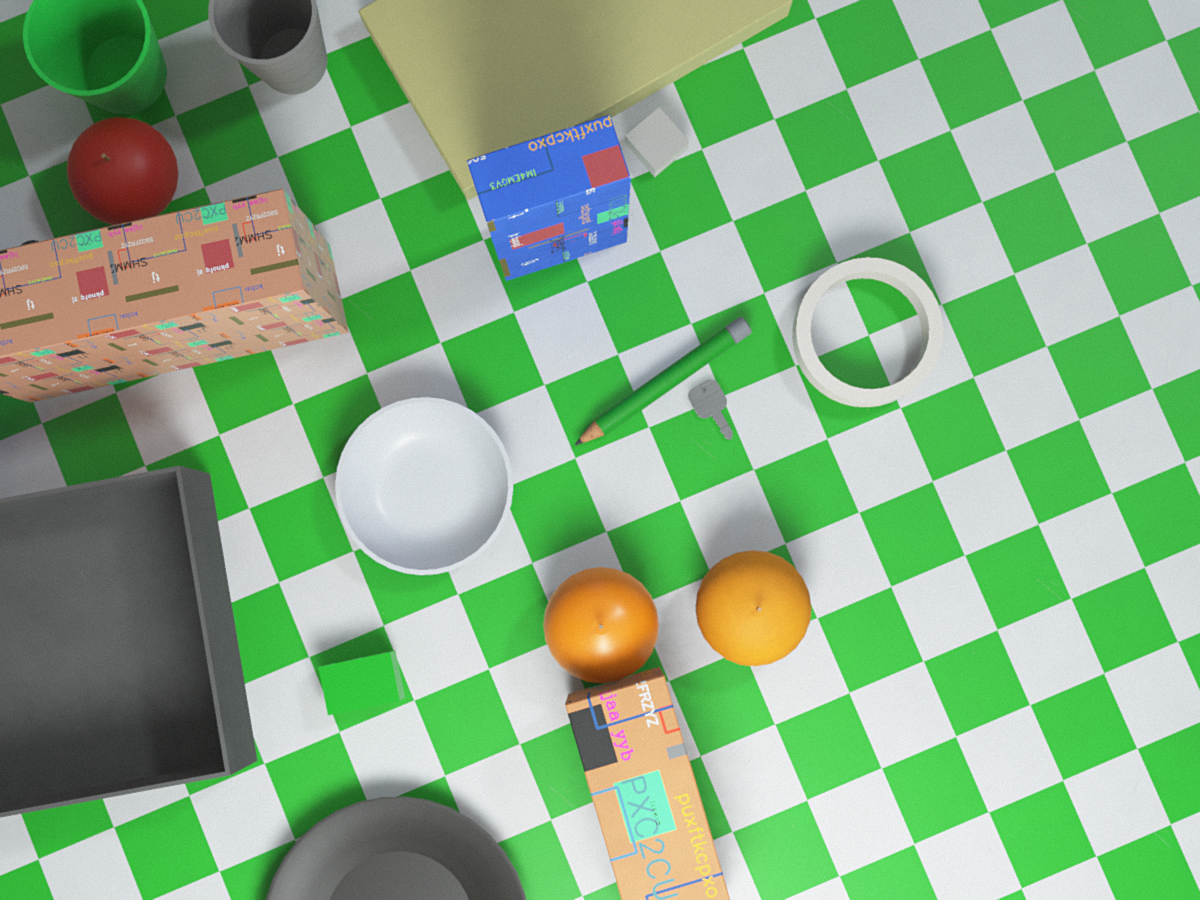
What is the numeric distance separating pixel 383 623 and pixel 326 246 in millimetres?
246

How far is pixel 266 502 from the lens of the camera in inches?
42.48

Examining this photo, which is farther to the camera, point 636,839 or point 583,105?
point 583,105

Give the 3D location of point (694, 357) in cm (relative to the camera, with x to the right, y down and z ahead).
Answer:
(6.1, -6.0, 107.2)

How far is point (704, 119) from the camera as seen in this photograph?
1.097 m

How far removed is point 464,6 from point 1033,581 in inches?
20.58

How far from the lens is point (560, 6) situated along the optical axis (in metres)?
1.072

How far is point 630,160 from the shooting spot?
3.593ft

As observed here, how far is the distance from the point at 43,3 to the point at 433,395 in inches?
13.43

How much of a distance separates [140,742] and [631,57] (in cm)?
54.2

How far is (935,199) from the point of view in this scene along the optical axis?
3.583 ft

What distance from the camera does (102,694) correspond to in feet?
3.501

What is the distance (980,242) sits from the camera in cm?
109.0

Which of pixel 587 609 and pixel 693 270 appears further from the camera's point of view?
pixel 693 270

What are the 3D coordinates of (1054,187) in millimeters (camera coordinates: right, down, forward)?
(299, -173, 1092)

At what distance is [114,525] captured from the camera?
3.528 ft
